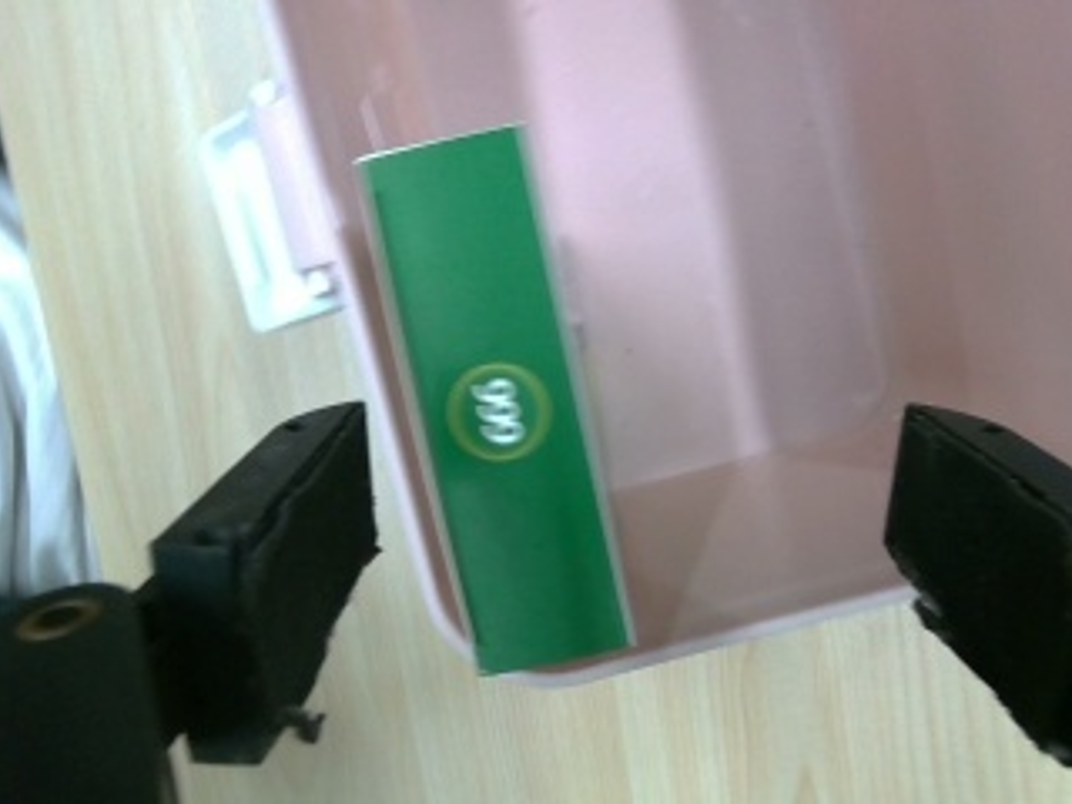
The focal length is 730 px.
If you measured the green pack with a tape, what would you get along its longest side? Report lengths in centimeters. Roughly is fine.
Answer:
That's around 8 centimetres.
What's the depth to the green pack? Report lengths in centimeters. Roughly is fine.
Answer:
Its depth is about 11 centimetres.
